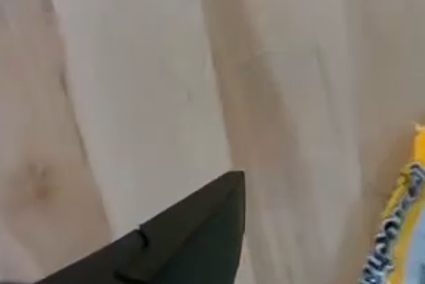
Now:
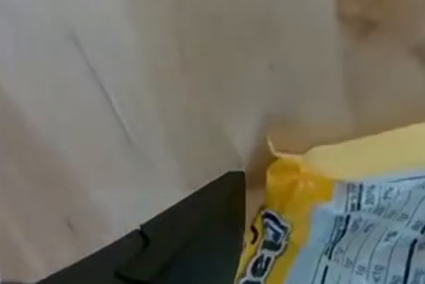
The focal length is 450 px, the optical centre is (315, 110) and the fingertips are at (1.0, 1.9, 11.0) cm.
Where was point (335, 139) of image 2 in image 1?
out of view
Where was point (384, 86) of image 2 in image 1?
out of view
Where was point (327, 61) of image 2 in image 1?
out of view
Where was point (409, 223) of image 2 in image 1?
out of view
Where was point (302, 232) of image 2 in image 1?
out of view
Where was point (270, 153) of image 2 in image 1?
[416, 129]
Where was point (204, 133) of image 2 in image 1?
[377, 116]
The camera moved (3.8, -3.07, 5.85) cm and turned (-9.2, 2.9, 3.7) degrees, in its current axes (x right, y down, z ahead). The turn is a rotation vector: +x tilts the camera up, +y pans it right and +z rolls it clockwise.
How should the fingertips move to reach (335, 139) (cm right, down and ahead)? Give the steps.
In image 1: out of view, so can't triangulate
Depth ≈ 11.3 cm
Right of the camera = (x - centre x) × depth / focal length = (335 - 315) × 11.3 / 450 = 0.5 cm
Down from the camera = (y - centre y) × depth / focal length = (139 - 110) × 11.3 / 450 = 0.7 cm
From the fingertips = (right, down, depth) - fingertips = (0.5, 0.7, 11.3) - (1.0, 1.9, 11.0) = (-0.5, -1.2, 0.3) cm
Would the fingertips close on that exact spot? maybe
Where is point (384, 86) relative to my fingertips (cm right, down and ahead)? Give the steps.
In image 1: out of view, so can't triangulate
Depth ≈ 11.1 cm
Right of the camera = (x - centre x) × depth / focal length = (384 - 315) × 11.1 / 450 = 1.7 cm
Down from the camera = (y - centre y) × depth / focal length = (86 - 110) × 11.1 / 450 = -0.6 cm
From the fingertips = (right, down, depth) - fingertips = (1.7, -0.6, 11.1) - (1.0, 1.9, 11.0) = (0.7, -2.5, 0.1) cm
Would the fingertips close on that exact spot? no
